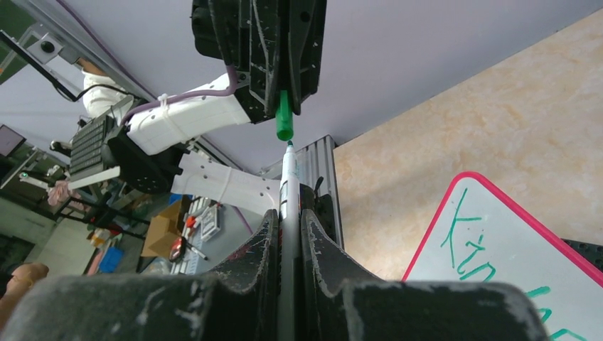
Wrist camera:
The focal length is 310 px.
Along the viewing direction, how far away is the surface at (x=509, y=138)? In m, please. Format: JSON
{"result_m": 0.533}

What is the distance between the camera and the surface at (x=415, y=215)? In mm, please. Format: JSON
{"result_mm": 560}

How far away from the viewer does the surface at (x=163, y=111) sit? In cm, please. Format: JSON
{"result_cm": 41.7}

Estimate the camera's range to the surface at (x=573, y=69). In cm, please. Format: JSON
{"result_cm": 53.3}

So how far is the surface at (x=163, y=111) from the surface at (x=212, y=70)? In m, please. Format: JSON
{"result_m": 0.330}

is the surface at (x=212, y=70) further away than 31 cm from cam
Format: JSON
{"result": true}

